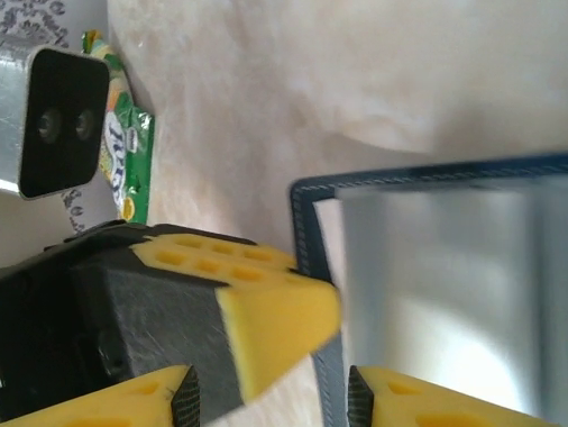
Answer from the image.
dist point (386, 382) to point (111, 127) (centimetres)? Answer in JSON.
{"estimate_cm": 34.7}

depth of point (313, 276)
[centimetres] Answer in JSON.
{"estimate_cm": 14.0}

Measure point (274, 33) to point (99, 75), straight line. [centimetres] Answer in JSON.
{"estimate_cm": 7.0}

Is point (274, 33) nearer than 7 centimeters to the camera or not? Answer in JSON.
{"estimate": false}

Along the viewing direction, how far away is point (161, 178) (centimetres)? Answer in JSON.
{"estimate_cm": 34.0}

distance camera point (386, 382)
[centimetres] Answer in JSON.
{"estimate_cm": 8.0}

